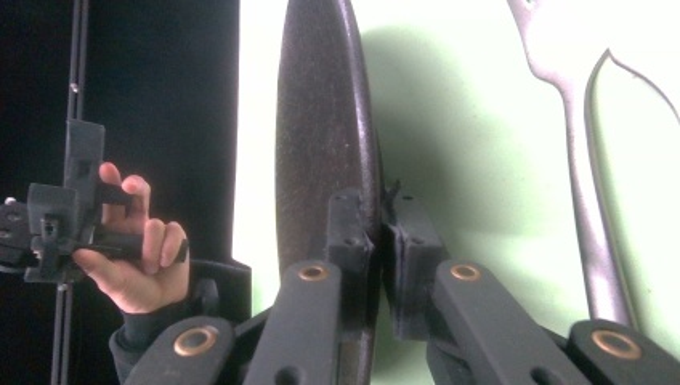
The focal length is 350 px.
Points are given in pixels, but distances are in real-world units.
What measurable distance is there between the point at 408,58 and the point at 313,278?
0.387ft

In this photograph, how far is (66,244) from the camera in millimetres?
245

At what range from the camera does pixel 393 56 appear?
0.533 ft

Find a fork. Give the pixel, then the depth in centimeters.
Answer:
(571, 153), 8.8 centimeters

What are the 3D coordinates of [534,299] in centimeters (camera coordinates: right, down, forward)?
(5.5, 3.0, 9.7)

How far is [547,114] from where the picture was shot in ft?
0.31

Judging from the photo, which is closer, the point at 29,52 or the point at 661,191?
the point at 661,191

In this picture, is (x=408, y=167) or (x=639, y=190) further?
(x=408, y=167)

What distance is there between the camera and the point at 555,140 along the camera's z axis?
92 mm

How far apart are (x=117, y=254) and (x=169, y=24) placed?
1160mm

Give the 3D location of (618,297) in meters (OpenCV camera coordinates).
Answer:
(0.062, 0.023, 0.077)

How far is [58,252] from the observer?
0.791ft

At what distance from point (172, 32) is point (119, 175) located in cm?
110.3

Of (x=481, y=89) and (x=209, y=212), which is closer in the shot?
(x=481, y=89)

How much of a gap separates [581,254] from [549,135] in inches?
1.26

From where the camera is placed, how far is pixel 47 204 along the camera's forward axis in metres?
0.22

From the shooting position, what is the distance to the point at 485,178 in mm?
113

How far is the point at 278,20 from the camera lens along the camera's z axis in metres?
0.35
